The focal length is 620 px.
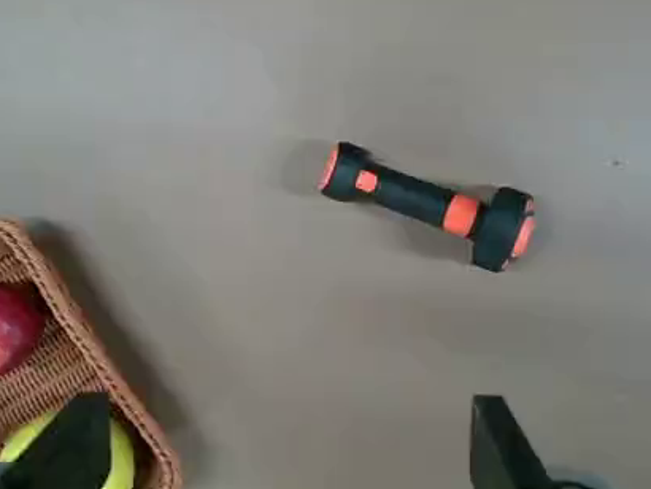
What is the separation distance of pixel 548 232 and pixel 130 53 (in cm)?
41.1

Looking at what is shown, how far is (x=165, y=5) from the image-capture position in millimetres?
535

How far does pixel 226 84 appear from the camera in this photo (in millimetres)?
545

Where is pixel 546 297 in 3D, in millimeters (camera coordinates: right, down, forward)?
(204, 48, 570)

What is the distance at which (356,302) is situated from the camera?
574 millimetres

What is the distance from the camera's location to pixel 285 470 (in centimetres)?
60.2

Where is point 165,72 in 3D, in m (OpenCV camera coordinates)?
(-0.144, -0.155, 0.544)

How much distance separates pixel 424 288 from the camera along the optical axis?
1.873ft

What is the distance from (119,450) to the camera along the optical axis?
0.530 meters

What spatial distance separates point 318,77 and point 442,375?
0.298m

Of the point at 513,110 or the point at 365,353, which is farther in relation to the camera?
the point at 365,353

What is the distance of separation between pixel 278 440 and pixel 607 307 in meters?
0.331

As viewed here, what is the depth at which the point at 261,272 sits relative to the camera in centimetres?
57.2

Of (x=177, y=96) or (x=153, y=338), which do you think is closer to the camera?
(x=177, y=96)

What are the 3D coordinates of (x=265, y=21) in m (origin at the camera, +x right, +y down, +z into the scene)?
(-0.053, -0.198, 0.535)

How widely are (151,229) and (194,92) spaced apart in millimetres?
131

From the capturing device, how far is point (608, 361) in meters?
0.578

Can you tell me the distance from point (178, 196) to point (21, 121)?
159 mm

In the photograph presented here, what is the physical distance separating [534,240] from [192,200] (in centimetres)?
31.3

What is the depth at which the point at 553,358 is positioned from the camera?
579mm

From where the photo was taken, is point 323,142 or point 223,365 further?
point 223,365
